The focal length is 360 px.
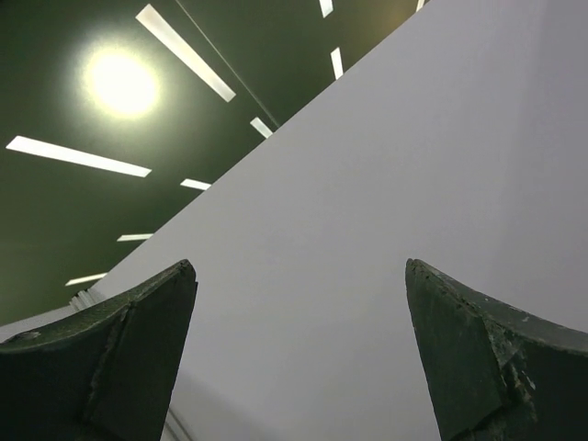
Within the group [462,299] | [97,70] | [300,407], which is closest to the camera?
[462,299]

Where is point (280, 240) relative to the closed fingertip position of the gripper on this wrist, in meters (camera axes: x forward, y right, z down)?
(0.591, -0.038, 0.020)

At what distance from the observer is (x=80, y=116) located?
2.122m

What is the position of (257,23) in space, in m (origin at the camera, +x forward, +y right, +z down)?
(2.327, -0.268, -1.289)

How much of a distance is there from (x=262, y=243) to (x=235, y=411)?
1.189ft

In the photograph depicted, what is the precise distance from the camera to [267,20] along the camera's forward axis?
2.361 meters

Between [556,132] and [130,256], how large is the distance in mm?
894

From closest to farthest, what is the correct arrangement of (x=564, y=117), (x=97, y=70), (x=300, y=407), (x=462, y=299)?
(x=462, y=299) < (x=564, y=117) < (x=300, y=407) < (x=97, y=70)

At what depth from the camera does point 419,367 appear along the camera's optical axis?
69.3cm

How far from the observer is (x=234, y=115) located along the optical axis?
3.007 m

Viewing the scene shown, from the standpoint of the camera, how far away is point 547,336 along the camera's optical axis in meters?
0.070

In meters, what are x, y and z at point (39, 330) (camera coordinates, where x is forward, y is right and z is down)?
(0.079, -0.057, 0.024)

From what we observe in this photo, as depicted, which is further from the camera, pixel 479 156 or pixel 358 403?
pixel 358 403

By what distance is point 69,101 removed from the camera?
2.012m

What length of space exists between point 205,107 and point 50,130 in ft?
3.423

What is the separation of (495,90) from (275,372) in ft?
2.300

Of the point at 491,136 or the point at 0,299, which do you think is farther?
the point at 0,299

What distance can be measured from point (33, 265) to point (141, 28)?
82.76 inches

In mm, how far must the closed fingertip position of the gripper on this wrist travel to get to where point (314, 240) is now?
580

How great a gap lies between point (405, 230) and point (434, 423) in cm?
37.8

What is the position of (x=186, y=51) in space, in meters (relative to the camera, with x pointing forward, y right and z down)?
(2.234, -0.706, -1.059)

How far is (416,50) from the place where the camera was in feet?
2.251

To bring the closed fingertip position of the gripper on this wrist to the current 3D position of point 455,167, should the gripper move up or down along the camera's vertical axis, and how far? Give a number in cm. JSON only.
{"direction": "up", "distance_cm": 12.0}

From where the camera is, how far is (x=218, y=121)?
9.661 ft

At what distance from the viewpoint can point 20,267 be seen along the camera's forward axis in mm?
2786

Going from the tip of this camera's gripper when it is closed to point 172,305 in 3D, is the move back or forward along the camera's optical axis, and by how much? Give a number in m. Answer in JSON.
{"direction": "back", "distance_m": 0.028}
